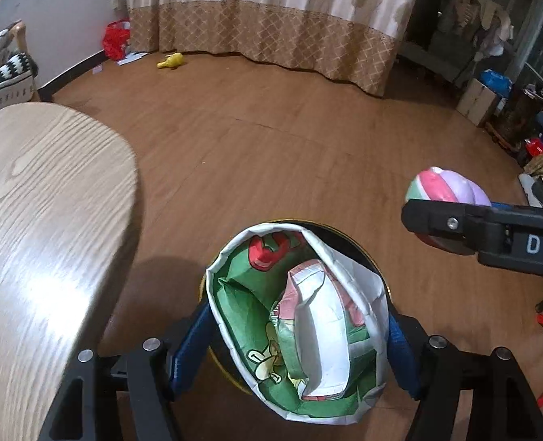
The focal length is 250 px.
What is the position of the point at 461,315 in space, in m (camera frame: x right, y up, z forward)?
(0.559, -0.280, 0.534)

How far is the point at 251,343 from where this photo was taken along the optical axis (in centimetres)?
9.5

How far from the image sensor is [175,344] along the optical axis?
75 mm

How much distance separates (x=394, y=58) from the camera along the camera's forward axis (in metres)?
1.063

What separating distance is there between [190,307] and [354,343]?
48.9 centimetres

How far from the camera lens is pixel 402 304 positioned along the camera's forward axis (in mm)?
549

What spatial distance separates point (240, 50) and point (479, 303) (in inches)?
72.41

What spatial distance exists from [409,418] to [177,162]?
3.191 ft

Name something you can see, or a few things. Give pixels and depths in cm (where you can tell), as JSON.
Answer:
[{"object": "crumpled snack bag", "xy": [291, 324], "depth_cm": 9.1}, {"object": "toy", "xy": [448, 188], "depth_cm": 10.6}, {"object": "bin", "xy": [355, 246], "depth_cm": 32.9}, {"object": "light wood table", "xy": [41, 231]}]

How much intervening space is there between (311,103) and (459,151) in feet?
3.014

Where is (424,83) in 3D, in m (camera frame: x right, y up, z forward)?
(1.443, 1.362, 1.808)

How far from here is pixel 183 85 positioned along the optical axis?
108.4 cm

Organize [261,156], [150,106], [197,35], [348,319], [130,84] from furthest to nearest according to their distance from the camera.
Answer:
[197,35]
[130,84]
[150,106]
[261,156]
[348,319]

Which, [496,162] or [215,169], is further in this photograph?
[496,162]

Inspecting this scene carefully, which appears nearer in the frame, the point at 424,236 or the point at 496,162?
the point at 424,236

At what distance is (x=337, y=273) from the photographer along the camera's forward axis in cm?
8.4

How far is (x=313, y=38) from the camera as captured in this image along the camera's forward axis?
1164mm

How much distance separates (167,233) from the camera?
59.7 centimetres
